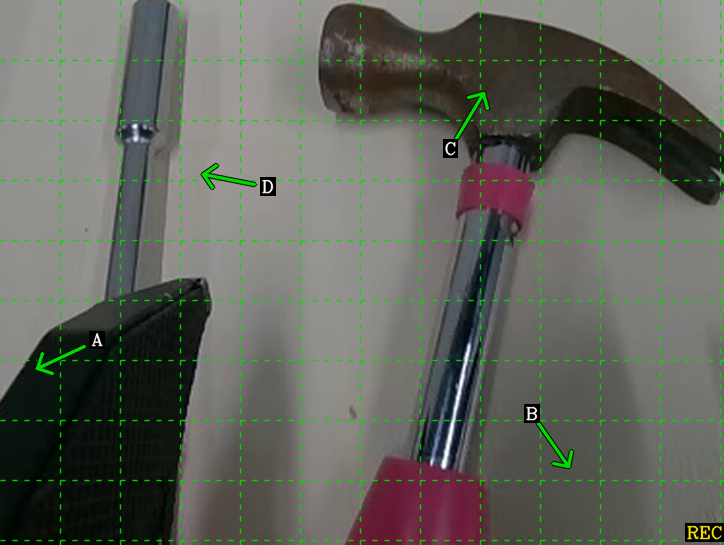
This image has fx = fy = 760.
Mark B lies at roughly 11.6 centimeters from the camera.
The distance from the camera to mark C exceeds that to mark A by 5.6 centimeters.
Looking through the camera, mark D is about 14.8 centimeters away.
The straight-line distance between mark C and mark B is 6.3 centimeters.
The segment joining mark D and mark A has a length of 8.0 centimeters.
